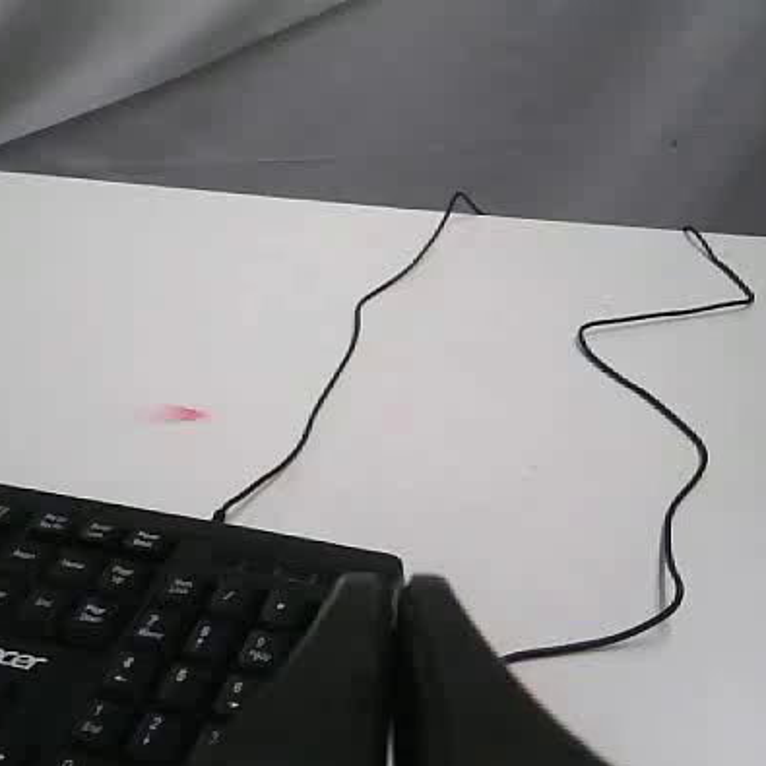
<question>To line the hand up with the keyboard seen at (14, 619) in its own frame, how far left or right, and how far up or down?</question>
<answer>Move 12.4 centimeters to the left and 10.2 centimeters down.</answer>
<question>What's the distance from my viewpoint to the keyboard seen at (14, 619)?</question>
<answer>It's about 32.7 centimeters away.</answer>
